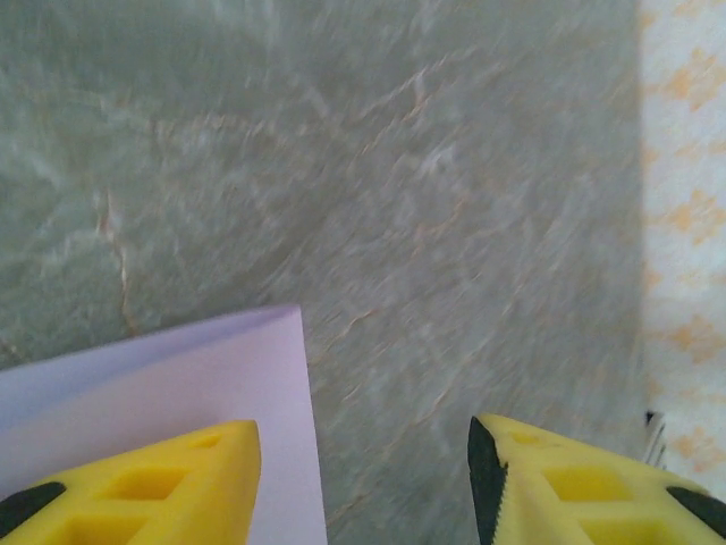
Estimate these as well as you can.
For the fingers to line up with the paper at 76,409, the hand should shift 58 mm to the left.
